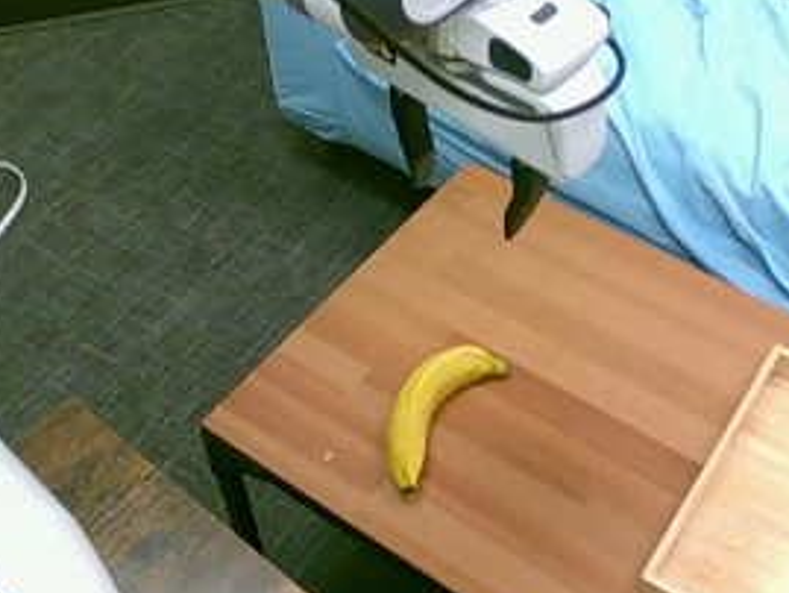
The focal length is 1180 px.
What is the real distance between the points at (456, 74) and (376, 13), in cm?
18.0
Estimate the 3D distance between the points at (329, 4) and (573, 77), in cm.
17.5
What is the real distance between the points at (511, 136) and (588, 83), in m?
0.073
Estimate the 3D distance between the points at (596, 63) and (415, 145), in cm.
18.9
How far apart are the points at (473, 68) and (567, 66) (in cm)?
8.6
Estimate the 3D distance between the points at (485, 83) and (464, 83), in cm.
1.7
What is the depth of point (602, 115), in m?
0.755
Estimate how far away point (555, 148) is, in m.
0.760
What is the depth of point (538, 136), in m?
0.766
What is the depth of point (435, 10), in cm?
62.6
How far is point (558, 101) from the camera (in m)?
0.722
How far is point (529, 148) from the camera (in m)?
0.779
